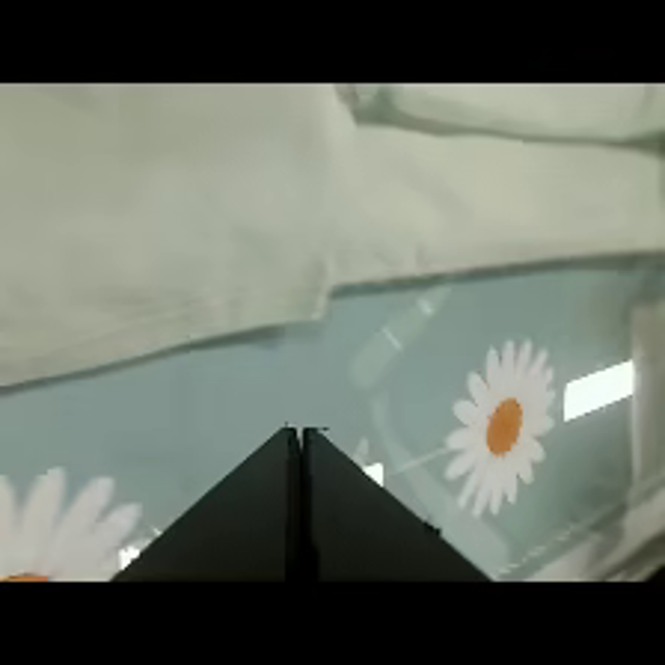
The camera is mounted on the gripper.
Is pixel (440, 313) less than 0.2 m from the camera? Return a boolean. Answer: False
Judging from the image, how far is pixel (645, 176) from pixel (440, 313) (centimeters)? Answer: 23.1 cm
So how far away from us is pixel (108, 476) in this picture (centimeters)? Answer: 28.6 cm
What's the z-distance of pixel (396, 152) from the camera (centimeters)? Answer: 35.3 cm
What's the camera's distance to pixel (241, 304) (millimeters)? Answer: 312 mm
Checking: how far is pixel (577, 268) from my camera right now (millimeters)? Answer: 480 mm
